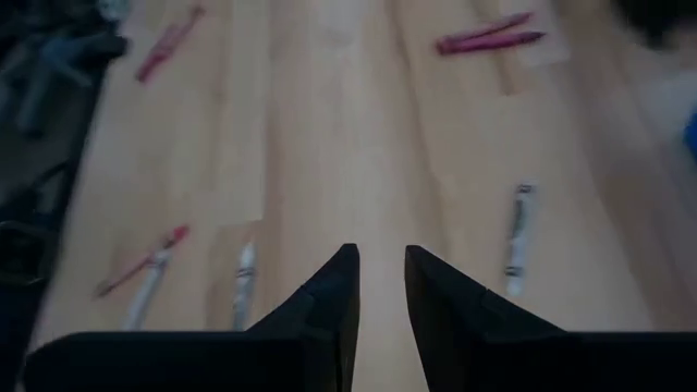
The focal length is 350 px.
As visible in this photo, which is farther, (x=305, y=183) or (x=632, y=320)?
(x=305, y=183)

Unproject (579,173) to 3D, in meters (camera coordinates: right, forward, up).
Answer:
(0.167, 0.257, 0.018)

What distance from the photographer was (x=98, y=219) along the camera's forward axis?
1.058ft

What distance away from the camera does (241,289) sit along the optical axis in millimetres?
266

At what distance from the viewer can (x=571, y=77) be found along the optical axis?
0.954 ft

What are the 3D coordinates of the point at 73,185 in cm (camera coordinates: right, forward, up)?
(-27.2, 34.5, 1.3)

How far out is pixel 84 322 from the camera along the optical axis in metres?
0.28

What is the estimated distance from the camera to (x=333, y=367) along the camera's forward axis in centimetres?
6.3

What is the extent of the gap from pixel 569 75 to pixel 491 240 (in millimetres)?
160

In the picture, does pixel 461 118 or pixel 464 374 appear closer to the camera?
pixel 464 374

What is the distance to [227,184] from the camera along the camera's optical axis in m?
0.31

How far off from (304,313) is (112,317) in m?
0.29

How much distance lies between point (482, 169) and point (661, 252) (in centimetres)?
12.3

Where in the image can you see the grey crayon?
[518,234]

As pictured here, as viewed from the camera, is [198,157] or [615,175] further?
[198,157]

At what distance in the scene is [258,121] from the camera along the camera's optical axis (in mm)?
333

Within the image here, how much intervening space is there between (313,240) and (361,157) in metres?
0.08

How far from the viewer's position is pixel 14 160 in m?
1.60
